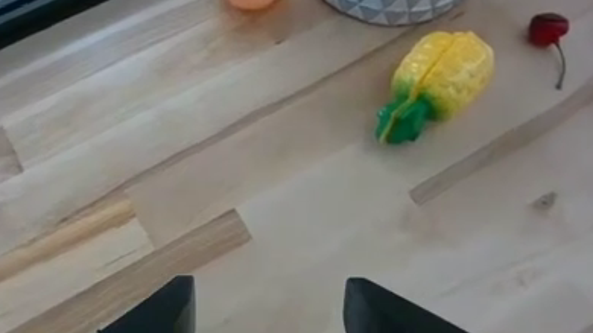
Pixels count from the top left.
Question: I want to know how far the yellow pineapple at (x=443, y=75) is from the camera. (Unit: centimetres)
Answer: 28.0

Question: Determine whether the yellow pineapple at (x=443, y=75) is narrower than 8.8cm. Write 1 for yes and 0 for no.
Answer: 1

Question: How long is the yellow pineapple at (x=443, y=75) at its longest point? (Unit: centimetres)
Answer: 8.0

